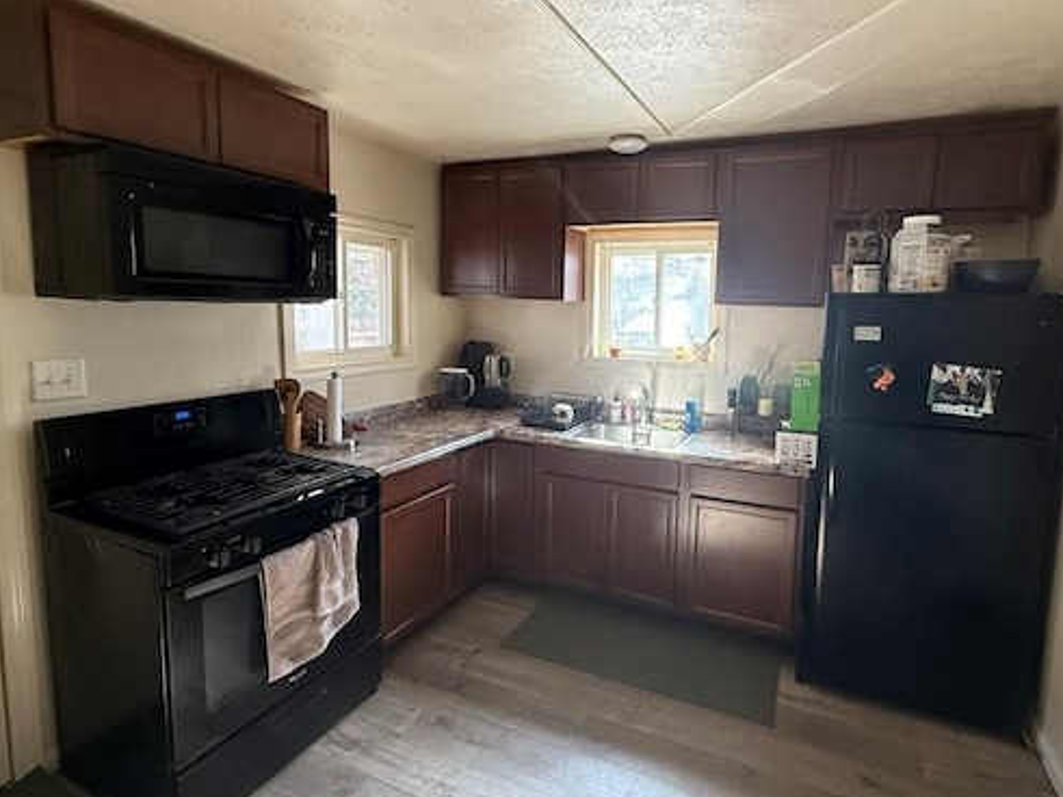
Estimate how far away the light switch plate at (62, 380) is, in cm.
177.7
